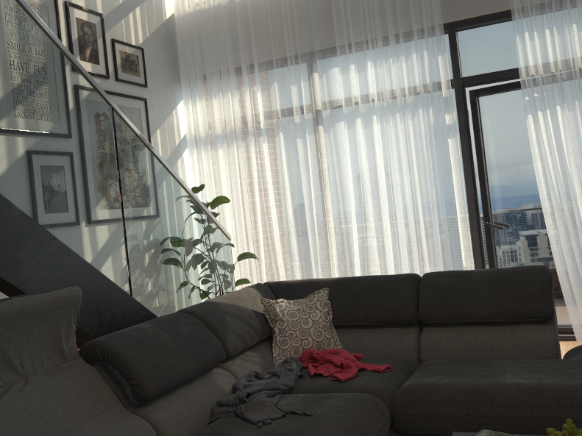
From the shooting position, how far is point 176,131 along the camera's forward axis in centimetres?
575

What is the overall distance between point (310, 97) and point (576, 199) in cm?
214

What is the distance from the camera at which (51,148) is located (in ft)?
8.70

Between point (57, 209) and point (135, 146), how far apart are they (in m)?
0.65

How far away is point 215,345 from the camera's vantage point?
294cm

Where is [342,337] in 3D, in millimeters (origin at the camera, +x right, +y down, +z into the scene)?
(274, 637, 3526)

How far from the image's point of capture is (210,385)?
2794 mm

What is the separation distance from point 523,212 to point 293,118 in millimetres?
1992

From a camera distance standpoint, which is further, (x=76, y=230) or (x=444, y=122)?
(x=444, y=122)

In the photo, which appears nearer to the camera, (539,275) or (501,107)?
(539,275)

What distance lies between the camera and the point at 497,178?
207 inches

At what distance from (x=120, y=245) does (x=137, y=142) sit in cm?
54

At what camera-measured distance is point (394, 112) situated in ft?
16.9

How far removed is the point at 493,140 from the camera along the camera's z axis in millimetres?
5239

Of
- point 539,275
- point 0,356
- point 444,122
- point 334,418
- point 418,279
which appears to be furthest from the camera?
point 444,122

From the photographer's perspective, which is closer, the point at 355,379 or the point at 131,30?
the point at 355,379

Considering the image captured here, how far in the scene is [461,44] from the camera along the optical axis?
512 centimetres

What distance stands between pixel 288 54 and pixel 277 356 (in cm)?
287

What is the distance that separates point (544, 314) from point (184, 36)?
3.96 m

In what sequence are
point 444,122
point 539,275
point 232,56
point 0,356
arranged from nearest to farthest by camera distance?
1. point 0,356
2. point 539,275
3. point 444,122
4. point 232,56

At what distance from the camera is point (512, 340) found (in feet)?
10.4

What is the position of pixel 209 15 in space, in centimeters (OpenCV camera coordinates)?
(-71, -175, 558)

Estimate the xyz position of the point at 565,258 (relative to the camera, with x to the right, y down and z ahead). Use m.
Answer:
(1.85, 0.27, 4.48)
